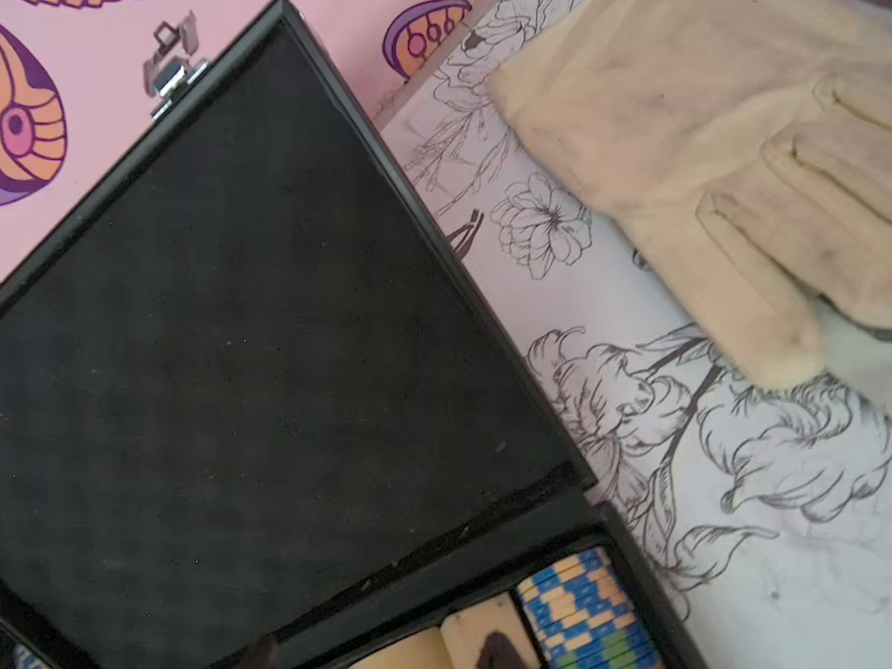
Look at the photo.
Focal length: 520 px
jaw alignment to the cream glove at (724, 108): 16.1cm to the right, then 8.4cm up.
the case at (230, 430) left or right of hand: Left.
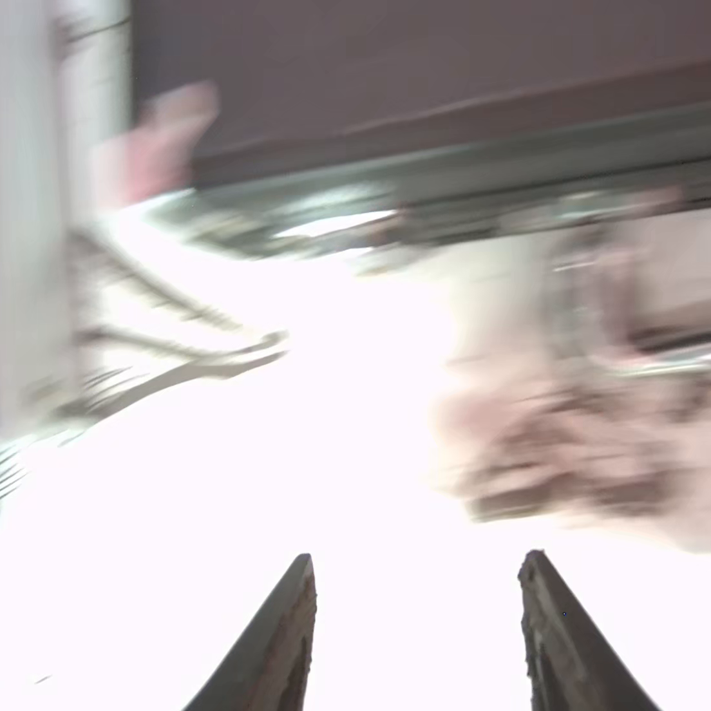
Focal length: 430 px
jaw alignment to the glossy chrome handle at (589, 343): 5.0cm to the right, then 2.8cm up.
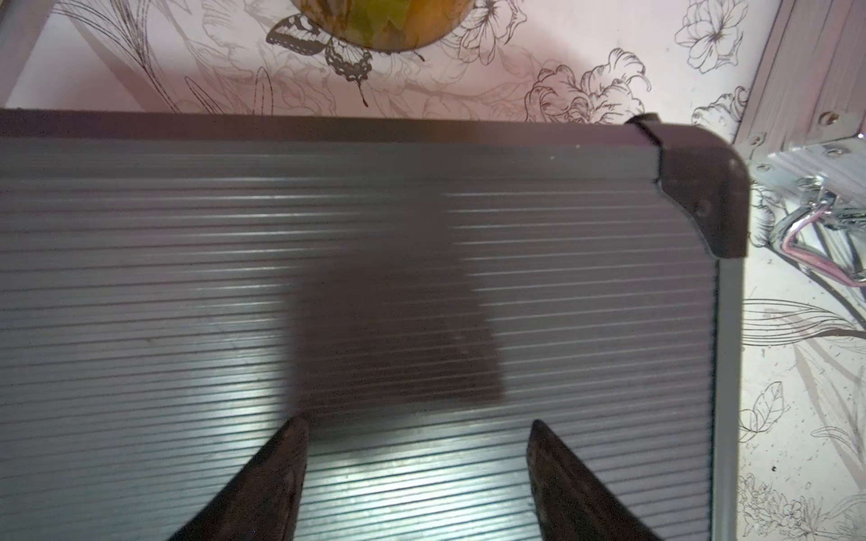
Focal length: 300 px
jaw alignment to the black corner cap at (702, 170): 10.3cm to the right, then 6.7cm up.
